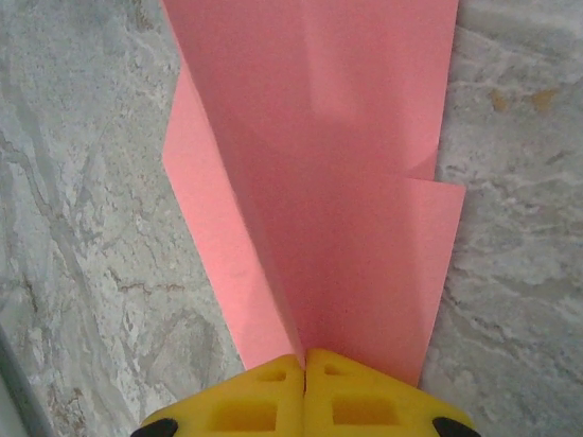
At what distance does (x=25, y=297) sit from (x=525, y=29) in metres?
0.230

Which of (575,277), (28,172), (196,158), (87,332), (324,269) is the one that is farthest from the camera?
(28,172)

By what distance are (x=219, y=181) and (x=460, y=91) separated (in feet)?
0.236

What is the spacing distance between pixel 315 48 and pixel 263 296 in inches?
2.62

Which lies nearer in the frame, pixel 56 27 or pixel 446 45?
pixel 446 45

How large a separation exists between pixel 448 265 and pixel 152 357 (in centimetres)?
10.2

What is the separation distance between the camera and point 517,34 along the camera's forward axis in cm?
8.0

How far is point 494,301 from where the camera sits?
0.077 m

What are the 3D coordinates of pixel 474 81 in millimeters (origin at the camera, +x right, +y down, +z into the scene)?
(38, -28, 84)

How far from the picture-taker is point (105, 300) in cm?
16.0

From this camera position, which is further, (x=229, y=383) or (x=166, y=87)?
(x=166, y=87)

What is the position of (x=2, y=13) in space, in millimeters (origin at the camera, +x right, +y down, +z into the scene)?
(-201, -143, 289)

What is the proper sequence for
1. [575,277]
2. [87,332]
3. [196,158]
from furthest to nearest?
[87,332] > [196,158] > [575,277]

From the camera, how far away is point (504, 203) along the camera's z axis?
78 mm

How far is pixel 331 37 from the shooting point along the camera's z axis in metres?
0.104

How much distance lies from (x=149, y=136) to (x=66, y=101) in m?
0.083

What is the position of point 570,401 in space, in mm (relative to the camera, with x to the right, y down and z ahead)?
(47, 31, 68)

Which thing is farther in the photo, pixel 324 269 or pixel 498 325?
pixel 324 269

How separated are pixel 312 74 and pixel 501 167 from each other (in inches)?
2.09

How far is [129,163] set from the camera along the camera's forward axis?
162 mm

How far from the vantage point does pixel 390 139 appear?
0.092 m

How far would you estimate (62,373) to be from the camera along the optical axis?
0.571 feet

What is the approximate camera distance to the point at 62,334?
0.583 feet
